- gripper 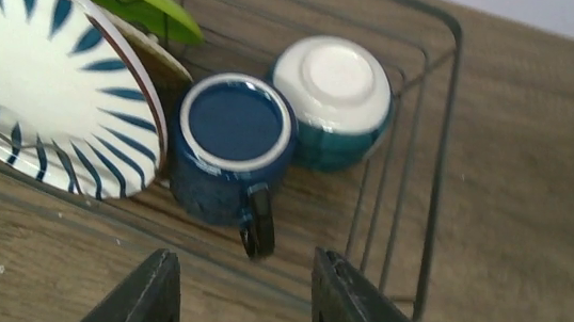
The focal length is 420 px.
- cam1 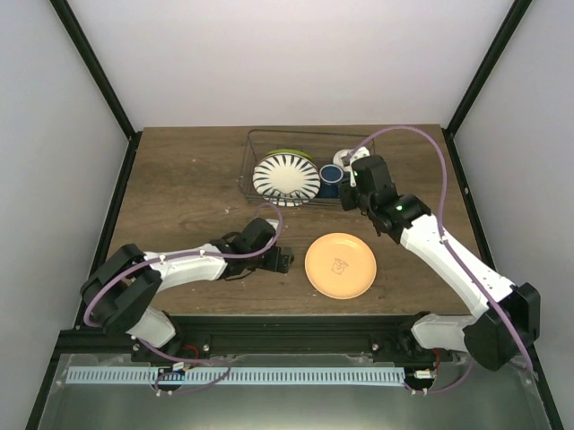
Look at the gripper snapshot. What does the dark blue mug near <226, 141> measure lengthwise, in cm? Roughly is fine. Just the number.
11
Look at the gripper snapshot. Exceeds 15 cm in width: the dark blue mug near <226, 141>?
No.
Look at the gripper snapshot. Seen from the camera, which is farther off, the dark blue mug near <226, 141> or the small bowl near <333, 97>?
small bowl
